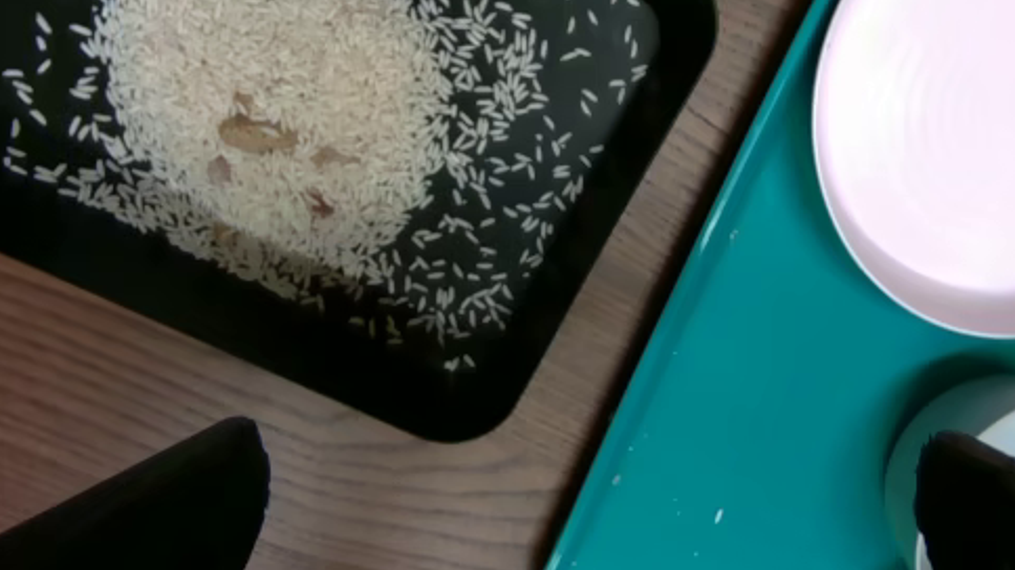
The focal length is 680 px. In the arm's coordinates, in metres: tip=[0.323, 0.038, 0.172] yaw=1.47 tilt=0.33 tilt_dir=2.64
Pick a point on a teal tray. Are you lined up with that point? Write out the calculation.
Teal tray: pixel (791, 369)
Where the gripper would land: (531, 234)
Gap right in the image ~ 0.112 m
Gap up in the image ~ -0.061 m
Image right, in the arm's axes = (cos(yaw), sin(yaw)) = (cos(1.47), sin(1.47)) = (0.101, 0.995)
Image up, in the arm's axes = (-sin(yaw), cos(yaw)) = (-0.995, 0.101)
Move = gap right * image right + gap up * image up = 0.112 * (0.101, 0.995) + (-0.061) * (-0.995, 0.101) = (0.072, 0.105) m
New position = tip + move = (0.323, 0.038) + (0.072, 0.105) = (0.395, 0.143) m
Distance to move = sqrt(0.072**2 + 0.105**2) = 0.127 m
Lined up (within 0.02 m)? 0.127 >= 0.02, so no
